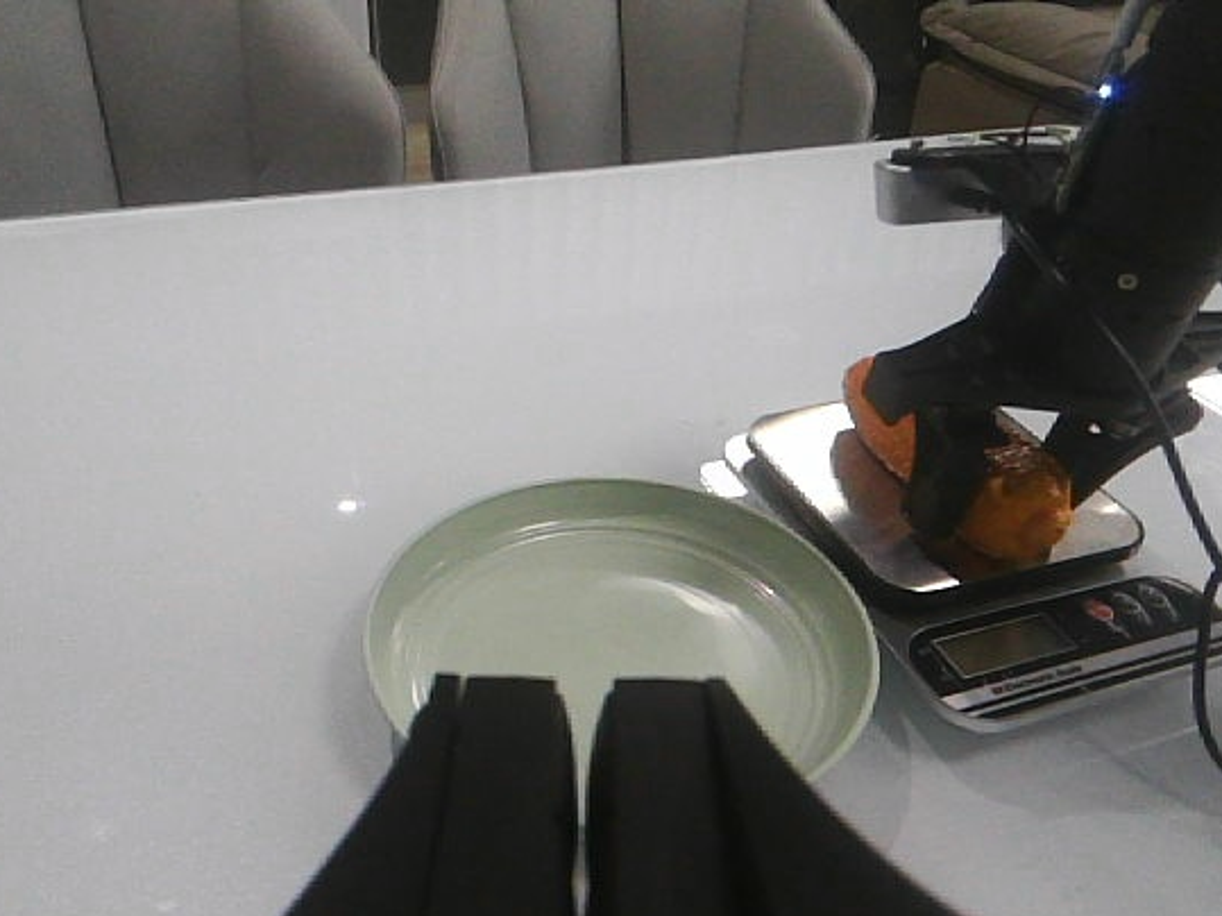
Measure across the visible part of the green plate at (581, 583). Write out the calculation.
True span: about 19.4 cm
Edge pixels: (371, 615), (872, 635)
Span in the image = sqrt((872 - 371)^2 + (635 - 615)^2) = 501 px
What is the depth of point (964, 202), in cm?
42.8
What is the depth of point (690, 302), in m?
0.74
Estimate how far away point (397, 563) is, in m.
0.45
